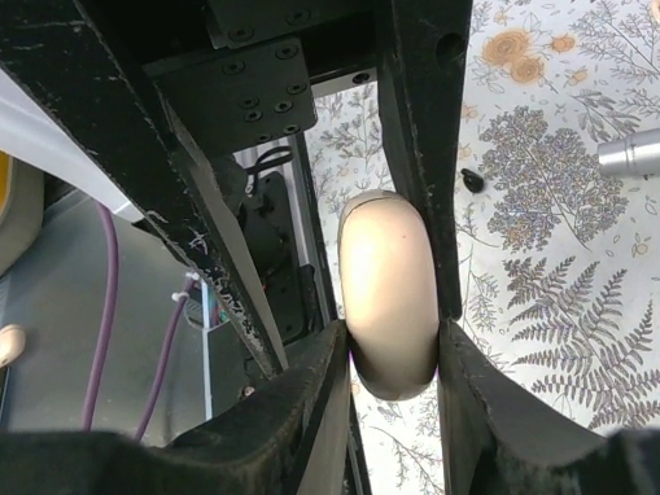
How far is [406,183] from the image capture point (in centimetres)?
15.0

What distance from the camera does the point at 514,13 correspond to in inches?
21.22

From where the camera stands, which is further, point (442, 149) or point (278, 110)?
point (278, 110)

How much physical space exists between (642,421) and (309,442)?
326mm

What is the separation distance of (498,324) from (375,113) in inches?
10.78

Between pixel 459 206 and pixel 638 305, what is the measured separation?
0.168 m

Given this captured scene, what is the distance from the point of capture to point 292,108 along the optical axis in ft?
0.567

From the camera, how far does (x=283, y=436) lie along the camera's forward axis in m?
0.076

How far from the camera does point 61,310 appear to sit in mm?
723

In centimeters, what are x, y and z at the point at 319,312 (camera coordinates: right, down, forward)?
(-0.8, 5.8, 50.1)

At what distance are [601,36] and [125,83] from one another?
47.0 cm

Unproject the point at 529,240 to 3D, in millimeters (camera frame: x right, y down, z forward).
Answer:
(155, -6, 419)

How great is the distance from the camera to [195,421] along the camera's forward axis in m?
0.519

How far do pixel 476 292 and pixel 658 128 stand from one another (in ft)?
0.575

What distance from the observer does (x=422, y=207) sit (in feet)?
0.482

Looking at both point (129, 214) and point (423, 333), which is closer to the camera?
point (423, 333)

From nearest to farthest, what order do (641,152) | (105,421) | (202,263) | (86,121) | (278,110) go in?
(86,121) → (202,263) → (278,110) → (641,152) → (105,421)

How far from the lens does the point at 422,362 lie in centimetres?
13.4

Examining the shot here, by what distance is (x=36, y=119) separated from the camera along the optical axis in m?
0.391

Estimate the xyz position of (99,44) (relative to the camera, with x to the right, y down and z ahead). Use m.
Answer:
(-0.044, -0.039, 0.114)

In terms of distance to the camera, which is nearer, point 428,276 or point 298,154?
point 428,276

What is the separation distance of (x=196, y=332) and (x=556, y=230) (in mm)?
358

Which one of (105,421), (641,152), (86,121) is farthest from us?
(105,421)
